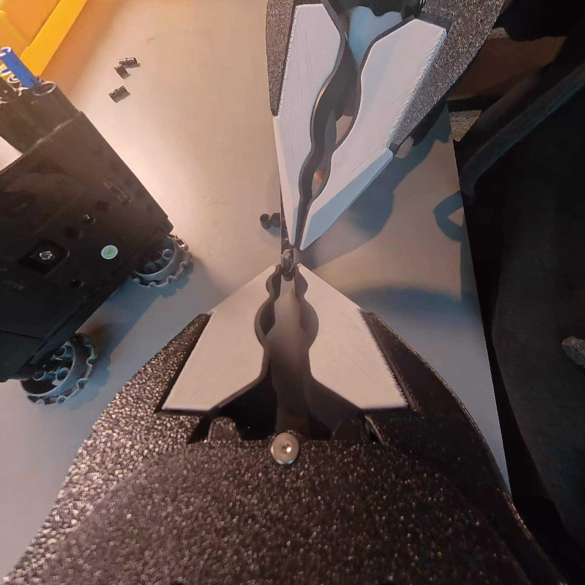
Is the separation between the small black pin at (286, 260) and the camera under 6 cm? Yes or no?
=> no
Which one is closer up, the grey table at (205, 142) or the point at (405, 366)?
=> the point at (405, 366)
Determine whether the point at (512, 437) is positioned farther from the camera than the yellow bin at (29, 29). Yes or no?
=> no
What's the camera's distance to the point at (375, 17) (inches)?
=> approx. 4.3 in
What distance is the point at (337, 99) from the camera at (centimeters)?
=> approx. 12.4 cm
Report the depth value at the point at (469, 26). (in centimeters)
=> approx. 8.7 cm
